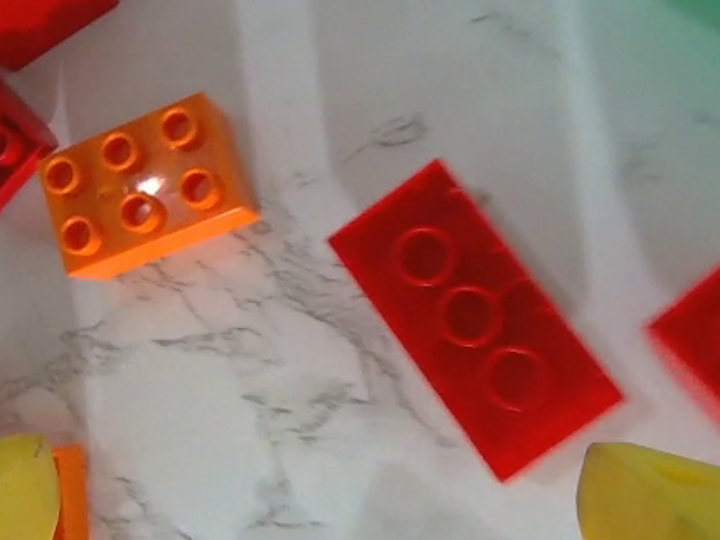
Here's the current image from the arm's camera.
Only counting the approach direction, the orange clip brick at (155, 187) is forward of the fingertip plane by 8.0 centimetres.
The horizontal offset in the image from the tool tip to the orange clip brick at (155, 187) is 4.0 centimetres to the left.
